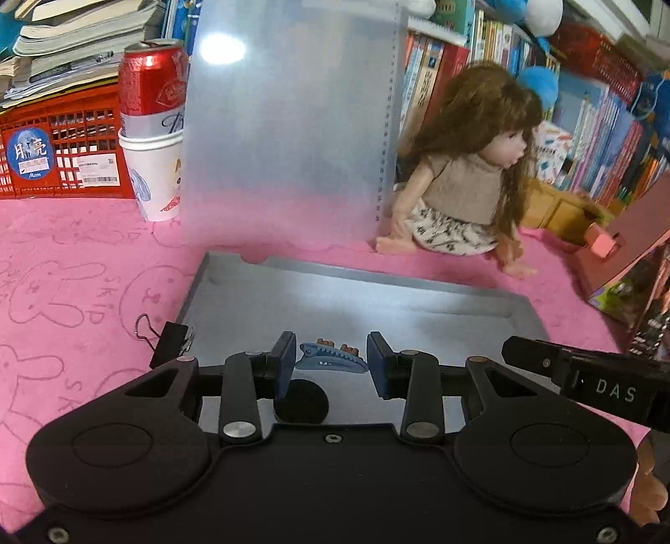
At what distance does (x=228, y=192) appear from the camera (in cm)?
28.9

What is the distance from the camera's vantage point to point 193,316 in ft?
0.66

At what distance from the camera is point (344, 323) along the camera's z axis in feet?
0.79

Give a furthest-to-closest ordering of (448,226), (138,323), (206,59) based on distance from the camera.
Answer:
(448,226) → (206,59) → (138,323)

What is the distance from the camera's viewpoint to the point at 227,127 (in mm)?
268

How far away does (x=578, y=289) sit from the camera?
0.38 m

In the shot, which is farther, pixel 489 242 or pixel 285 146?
pixel 489 242

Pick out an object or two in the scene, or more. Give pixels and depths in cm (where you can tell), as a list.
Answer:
- grey shallow metal tray (519, 305): 27.5 cm
- blue plastic toothed hair clip (330, 360)
- black round flat disc (300, 402): 17.7 cm

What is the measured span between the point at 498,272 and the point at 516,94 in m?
0.21

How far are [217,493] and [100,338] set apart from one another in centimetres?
21.0

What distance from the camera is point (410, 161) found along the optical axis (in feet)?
1.13

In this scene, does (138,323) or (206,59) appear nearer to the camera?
(138,323)

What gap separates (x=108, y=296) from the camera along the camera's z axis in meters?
0.21

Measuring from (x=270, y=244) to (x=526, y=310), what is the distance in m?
0.27

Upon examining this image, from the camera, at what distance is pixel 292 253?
0.30 meters

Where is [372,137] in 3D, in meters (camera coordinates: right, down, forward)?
(0.042, -0.135, 0.315)

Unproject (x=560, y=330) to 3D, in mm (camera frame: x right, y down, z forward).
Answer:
(273, 81, 298)

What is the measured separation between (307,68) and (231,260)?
20.4cm
